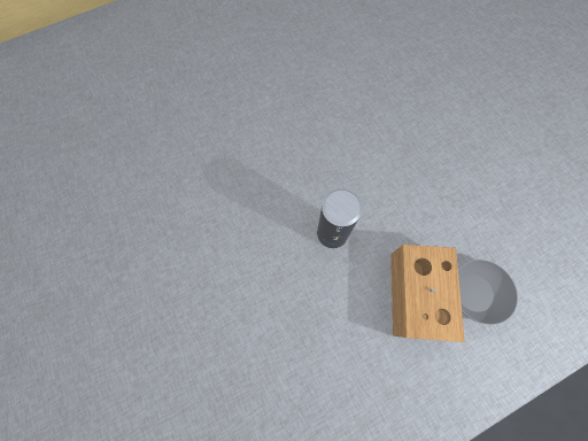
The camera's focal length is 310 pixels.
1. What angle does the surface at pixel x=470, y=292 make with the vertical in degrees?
90
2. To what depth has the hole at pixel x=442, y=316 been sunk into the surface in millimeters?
11
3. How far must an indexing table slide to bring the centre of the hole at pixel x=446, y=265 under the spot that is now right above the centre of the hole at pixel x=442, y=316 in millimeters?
72
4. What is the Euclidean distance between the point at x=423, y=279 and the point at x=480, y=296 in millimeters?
130
